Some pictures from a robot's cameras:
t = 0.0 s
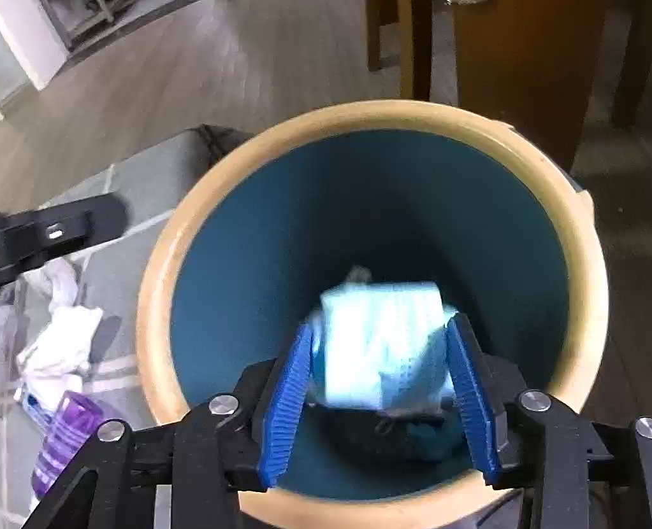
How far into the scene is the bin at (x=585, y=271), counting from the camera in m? 0.157m
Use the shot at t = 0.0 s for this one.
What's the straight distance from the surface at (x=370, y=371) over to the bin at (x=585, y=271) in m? 0.119m
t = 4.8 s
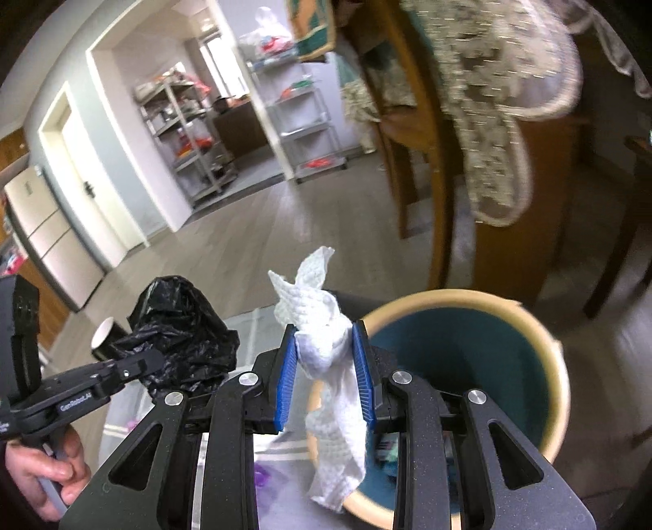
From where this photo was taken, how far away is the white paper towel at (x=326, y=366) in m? 0.111m
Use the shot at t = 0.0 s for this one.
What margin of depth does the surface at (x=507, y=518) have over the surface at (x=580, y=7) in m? 0.120m
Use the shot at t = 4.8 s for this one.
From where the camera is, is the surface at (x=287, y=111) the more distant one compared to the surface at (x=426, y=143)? yes
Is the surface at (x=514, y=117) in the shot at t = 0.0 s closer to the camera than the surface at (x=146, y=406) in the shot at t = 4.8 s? yes
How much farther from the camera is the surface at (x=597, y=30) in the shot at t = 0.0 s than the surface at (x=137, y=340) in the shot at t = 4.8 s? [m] 0.046m
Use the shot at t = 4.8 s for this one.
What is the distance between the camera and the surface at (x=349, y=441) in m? 0.101m
